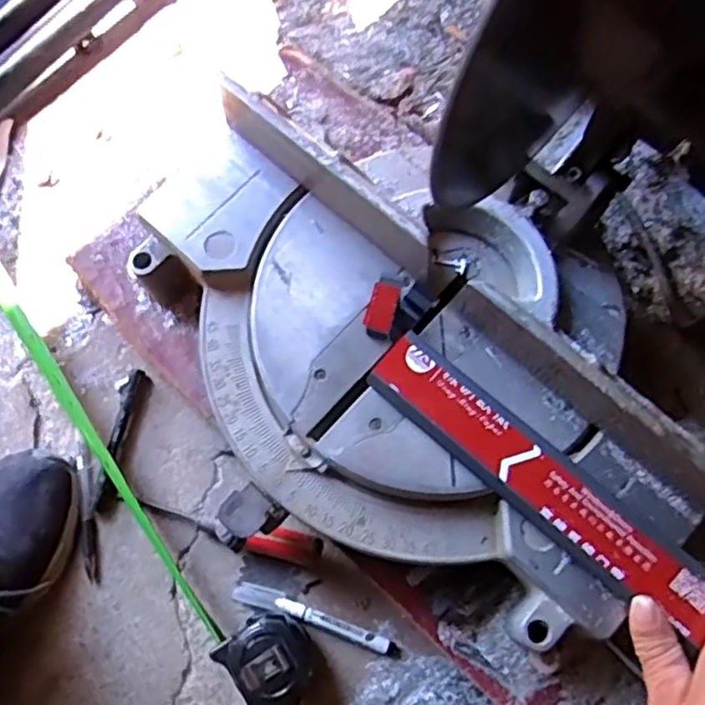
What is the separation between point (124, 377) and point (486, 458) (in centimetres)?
34.6

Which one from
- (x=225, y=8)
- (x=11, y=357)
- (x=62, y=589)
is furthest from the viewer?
(x=225, y=8)

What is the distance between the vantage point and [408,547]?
0.488 meters

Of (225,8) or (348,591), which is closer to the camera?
(348,591)

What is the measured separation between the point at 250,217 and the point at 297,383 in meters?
0.144

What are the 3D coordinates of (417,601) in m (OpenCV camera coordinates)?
(0.051, 0.196, 0.527)

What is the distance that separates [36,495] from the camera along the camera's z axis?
1.837 feet

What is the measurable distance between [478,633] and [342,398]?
21.0cm

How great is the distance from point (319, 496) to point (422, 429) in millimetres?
92

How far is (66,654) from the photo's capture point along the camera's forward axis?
562 mm

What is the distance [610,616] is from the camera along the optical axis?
1.465ft

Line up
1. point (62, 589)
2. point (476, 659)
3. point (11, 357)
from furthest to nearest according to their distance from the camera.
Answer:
point (11, 357) → point (62, 589) → point (476, 659)

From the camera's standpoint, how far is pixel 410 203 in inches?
20.06

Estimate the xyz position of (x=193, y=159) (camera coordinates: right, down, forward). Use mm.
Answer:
(-158, -191, 665)

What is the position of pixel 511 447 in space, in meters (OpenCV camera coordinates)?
(0.109, 0.065, 0.461)

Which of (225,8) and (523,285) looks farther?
(225,8)

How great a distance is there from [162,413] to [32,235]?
23.0 cm

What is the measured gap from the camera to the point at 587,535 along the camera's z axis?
442 mm

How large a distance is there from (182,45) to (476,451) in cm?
52.6

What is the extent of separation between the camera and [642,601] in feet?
1.393

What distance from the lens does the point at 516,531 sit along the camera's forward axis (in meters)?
0.467

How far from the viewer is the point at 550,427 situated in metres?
0.484

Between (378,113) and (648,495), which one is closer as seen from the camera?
(648,495)
